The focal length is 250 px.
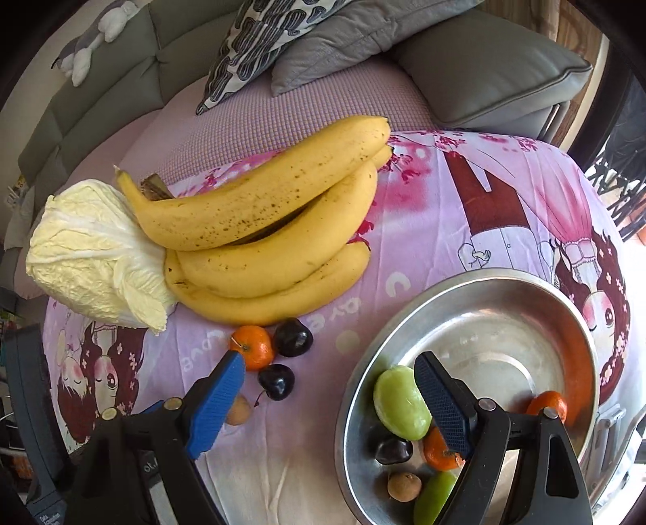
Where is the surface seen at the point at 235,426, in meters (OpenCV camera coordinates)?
(-0.078, 0.120, 0.175)

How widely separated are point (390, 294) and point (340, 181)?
0.095m

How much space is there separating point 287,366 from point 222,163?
299 mm

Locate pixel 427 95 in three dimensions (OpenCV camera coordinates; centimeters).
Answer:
(14.4, -27.3, 25.8)

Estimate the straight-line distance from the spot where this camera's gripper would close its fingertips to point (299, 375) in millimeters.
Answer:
68

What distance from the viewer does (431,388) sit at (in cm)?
9.1

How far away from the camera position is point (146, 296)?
0.132 metres

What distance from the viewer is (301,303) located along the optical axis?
188 mm

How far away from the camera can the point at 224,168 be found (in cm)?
28.7

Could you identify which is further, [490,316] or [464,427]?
[490,316]

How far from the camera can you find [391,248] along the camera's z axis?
20.7cm

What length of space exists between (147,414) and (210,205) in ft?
0.378

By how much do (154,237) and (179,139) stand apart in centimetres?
35.7

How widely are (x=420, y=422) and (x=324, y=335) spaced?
0.097 metres

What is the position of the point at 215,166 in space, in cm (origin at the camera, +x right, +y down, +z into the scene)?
(-16.5, -17.5, 30.9)

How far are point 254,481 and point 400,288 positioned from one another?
20.7 centimetres

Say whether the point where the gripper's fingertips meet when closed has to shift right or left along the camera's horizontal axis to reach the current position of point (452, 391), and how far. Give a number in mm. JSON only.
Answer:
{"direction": "right", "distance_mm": 45}

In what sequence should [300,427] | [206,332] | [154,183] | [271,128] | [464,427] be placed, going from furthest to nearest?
[271,128] → [206,332] → [300,427] → [154,183] → [464,427]

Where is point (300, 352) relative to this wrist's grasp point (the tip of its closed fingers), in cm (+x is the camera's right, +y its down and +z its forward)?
(-2.2, 1.4, 5.1)

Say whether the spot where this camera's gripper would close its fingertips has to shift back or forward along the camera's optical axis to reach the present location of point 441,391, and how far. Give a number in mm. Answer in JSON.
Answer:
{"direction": "back", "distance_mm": 47}

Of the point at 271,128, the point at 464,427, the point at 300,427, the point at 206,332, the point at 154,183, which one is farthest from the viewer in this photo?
the point at 271,128

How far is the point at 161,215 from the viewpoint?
4.94 inches

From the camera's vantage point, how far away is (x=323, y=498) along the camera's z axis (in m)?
0.144

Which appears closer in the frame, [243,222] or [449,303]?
[243,222]

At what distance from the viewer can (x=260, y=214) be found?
137 millimetres

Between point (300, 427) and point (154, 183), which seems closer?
point (154, 183)

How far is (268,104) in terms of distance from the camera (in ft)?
1.013
